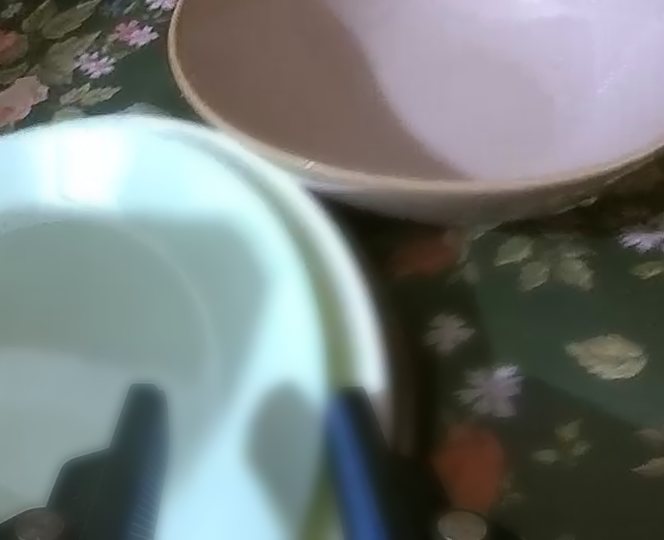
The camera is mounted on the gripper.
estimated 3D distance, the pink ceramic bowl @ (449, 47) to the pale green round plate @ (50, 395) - 17 centimetres.
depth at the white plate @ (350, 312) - 14 centimetres.
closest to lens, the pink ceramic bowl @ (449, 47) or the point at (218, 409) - The point at (218, 409).
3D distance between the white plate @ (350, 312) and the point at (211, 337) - 4 centimetres.
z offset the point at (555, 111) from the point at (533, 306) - 3 centimetres.
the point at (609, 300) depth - 16 centimetres.
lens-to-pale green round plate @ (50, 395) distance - 16 centimetres.
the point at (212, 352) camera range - 15 centimetres.
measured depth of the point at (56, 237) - 18 centimetres.
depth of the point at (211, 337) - 15 centimetres.
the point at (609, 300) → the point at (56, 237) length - 16 centimetres.
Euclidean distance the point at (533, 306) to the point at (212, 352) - 8 centimetres.
